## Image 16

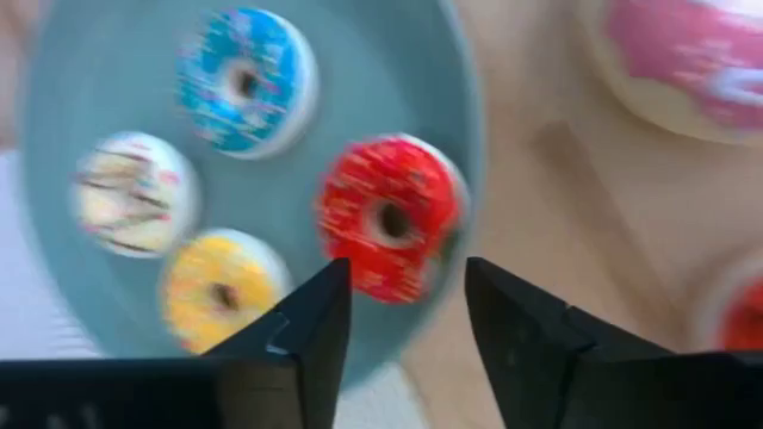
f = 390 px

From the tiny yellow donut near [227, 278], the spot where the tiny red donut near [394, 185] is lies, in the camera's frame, 55 mm to the right, 30 mm up and 20 mm back.
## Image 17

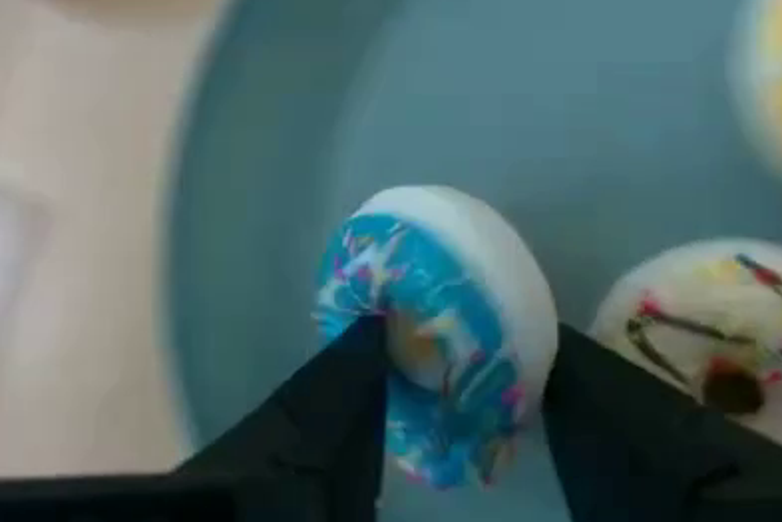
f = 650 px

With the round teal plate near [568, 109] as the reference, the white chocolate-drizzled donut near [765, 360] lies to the right in the picture.
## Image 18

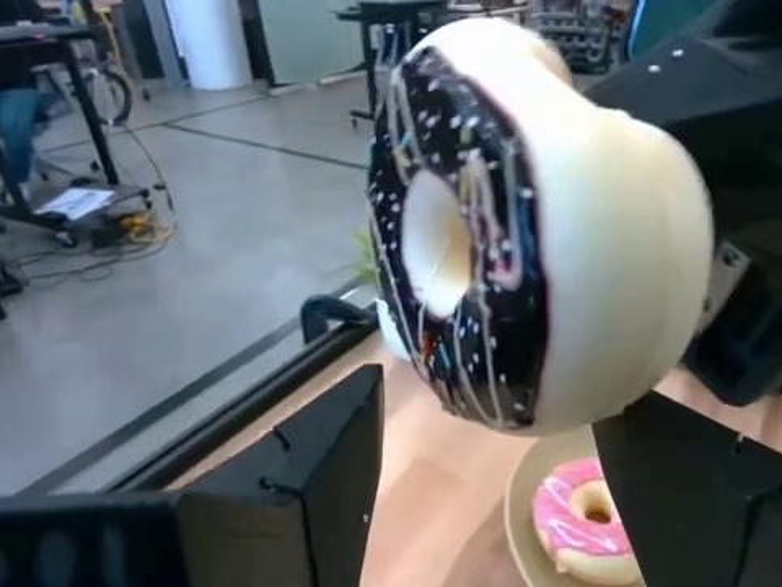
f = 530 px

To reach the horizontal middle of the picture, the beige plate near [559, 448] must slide left.
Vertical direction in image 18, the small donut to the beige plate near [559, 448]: down.
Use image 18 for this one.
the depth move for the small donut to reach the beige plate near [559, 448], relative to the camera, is farther
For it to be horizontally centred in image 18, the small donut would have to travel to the left.
